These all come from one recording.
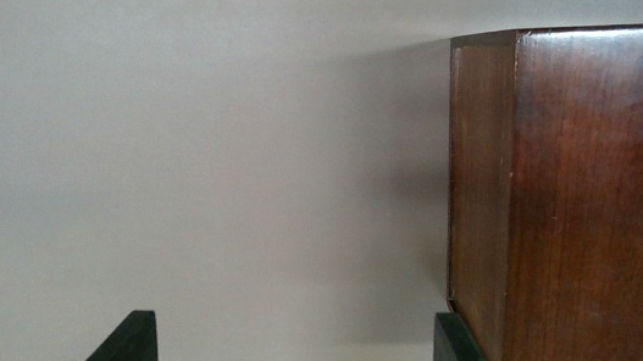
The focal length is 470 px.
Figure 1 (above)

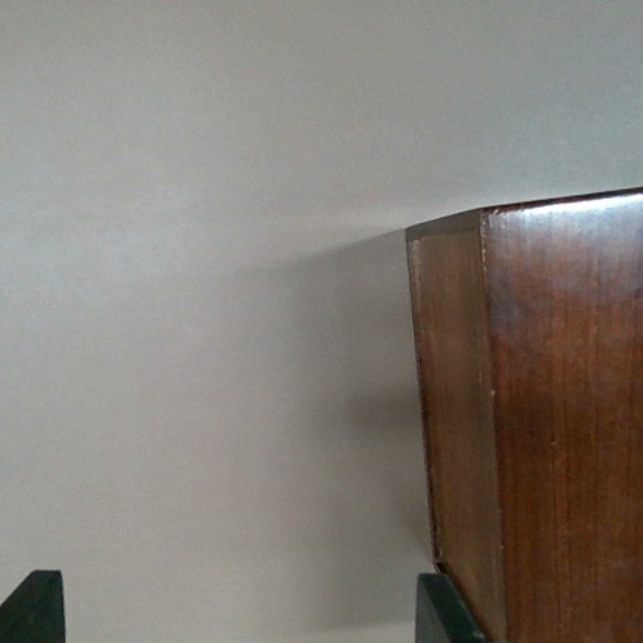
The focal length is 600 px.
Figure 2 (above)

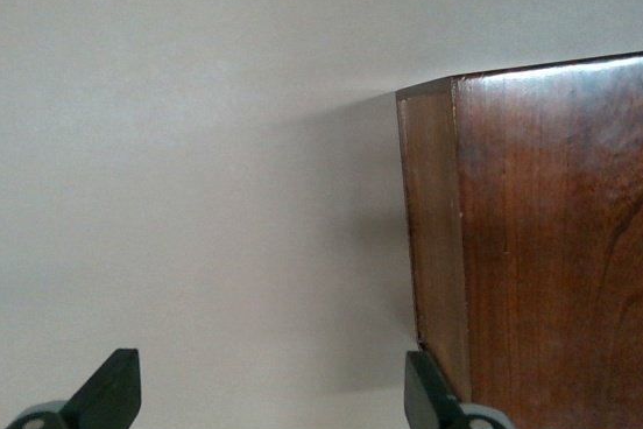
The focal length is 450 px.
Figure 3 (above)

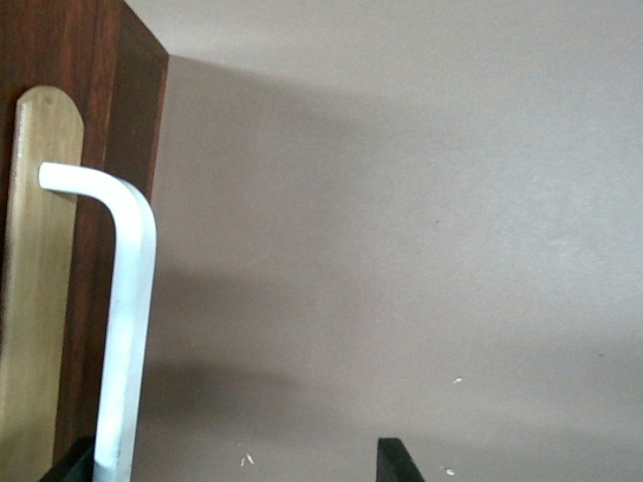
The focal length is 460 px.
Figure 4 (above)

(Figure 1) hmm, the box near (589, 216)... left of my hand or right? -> Right
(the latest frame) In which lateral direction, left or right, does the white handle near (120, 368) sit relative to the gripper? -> Left
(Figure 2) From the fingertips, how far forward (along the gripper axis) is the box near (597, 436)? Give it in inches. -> About 8.7 inches
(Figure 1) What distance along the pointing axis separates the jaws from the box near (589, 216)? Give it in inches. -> About 8.8 inches
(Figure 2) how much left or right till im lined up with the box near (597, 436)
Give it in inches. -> Right: 8.5 inches
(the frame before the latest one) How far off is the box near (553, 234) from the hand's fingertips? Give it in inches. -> About 12.4 inches
